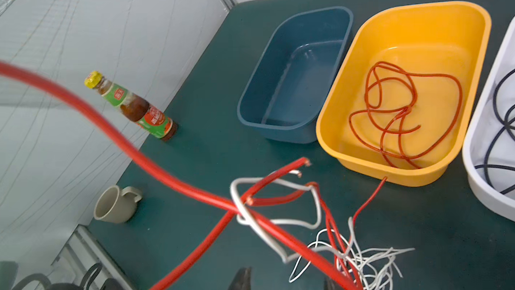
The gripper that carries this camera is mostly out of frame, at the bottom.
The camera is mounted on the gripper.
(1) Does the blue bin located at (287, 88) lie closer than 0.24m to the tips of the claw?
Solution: No.
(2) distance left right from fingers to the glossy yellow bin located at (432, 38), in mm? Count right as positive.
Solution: 234
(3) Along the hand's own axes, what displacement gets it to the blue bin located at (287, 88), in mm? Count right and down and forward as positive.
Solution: [11, 38, 427]
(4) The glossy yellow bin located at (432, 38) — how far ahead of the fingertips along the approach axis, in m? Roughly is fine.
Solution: 0.35
